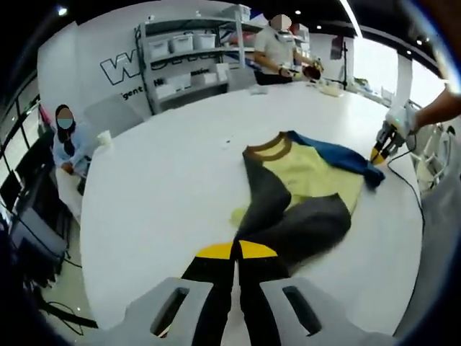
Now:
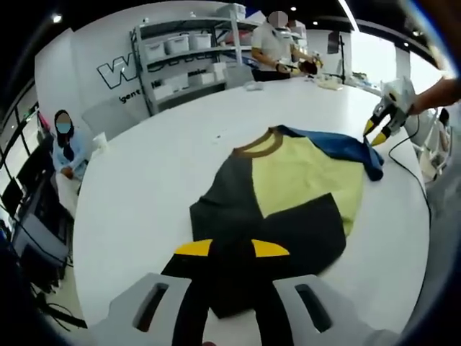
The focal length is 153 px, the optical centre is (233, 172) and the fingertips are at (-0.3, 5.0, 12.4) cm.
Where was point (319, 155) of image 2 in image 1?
[323, 164]
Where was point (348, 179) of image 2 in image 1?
[348, 188]
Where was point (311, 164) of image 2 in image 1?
[317, 172]
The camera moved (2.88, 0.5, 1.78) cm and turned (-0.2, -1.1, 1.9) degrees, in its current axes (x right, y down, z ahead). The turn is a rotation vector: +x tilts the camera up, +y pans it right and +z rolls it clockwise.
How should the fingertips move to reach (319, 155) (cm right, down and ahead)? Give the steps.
Match in image 1: (323, 164)
Lens distortion: too large to triangulate
Depth by eye ≈ 28.3 cm
Right of the camera ≈ 18.0 cm
Down from the camera ≈ -3.6 cm
Offset = (right, down, depth) - fingertips = (18.0, -3.6, 28.3) - (-0.3, 5.0, 12.4) = (18.3, -8.6, 15.9) cm
Would closing now pinch that exact spot? no
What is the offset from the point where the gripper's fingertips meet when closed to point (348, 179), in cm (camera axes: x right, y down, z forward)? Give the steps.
Match in image 1: (348, 188)
Lens distortion: too large to triangulate
Depth by eye ≈ 22.1 cm
Right of the camera ≈ 20.9 cm
Down from the camera ≈ 1.3 cm
Offset = (right, down, depth) - fingertips = (20.9, 1.3, 22.1) - (-0.3, 5.0, 12.4) = (21.2, -3.7, 9.7) cm
Would closing now pinch that exact spot? no
